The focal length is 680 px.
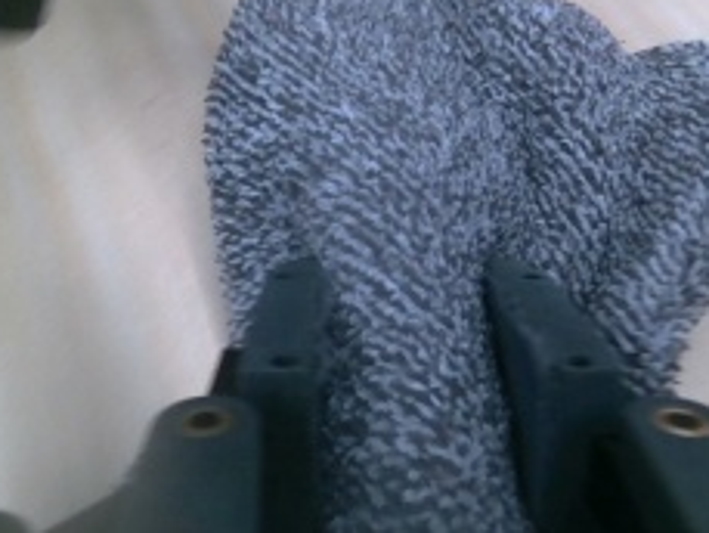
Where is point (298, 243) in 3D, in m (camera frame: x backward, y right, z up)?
(-0.106, -0.009, 0.004)

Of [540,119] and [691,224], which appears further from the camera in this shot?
[540,119]

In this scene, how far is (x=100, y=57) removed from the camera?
0.174m

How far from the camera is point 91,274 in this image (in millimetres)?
143

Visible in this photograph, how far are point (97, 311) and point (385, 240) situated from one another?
2.81 inches

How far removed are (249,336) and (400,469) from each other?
0.95 inches

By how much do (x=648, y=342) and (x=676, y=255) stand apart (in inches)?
0.54

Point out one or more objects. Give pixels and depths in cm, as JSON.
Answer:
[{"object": "cloth", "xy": [462, 100], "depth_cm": 12.7}]

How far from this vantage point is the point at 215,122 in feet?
0.415

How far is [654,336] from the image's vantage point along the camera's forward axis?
9.2cm

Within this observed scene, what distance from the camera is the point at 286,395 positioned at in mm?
72

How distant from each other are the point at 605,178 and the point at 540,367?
0.046m

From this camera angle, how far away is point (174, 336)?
0.441 ft

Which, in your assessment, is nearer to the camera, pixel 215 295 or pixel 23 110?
pixel 215 295

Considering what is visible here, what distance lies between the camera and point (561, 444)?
75 mm

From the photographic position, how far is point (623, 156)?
0.366 ft

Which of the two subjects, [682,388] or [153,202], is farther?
[153,202]

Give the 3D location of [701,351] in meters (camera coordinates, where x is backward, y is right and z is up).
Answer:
(-0.125, 0.064, -0.016)
